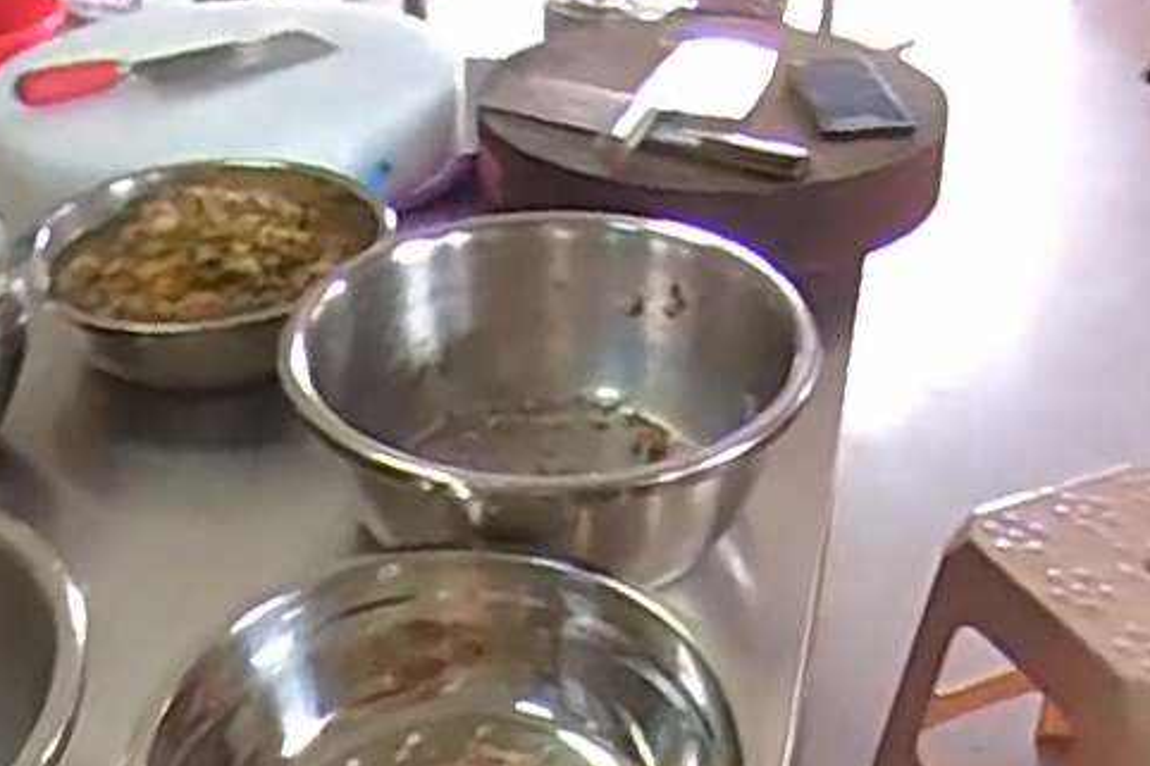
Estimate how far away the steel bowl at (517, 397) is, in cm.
86.5
